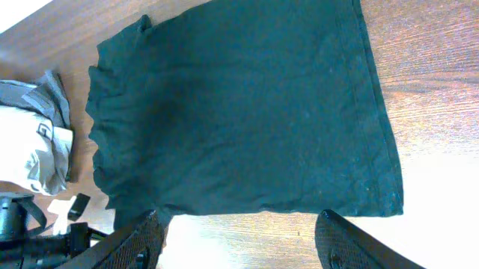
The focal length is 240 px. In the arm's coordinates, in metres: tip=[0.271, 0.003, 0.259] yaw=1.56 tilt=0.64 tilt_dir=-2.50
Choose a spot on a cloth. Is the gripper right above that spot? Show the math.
Cloth: at (236, 110)
Going straight down, the gripper lands at: (317, 171)
Gap right in the picture ≈ -0.124 m
Gap up in the picture ≈ 0.093 m
Picture right, in the arm's axes = (cos(yaw), sin(yaw)) = (cos(1.56), sin(1.56)) = (0.011, 1.000)
Picture up, in the arm's axes = (-sin(yaw), cos(yaw)) = (-1.000, 0.011)
Move = gap right × picture right + gap up × picture up = -0.124 × (0.011, 1.000) + 0.093 × (-1.000, 0.011) = (-0.094, -0.123) m
New position = tip + move = (0.271, 0.003) + (-0.094, -0.123) = (0.177, -0.120) m
Length of the move = √((-0.094)² + (-0.123)²) = 0.155 m
Lined up (within 0.02 m)? 0.155 ≥ 0.02, so no
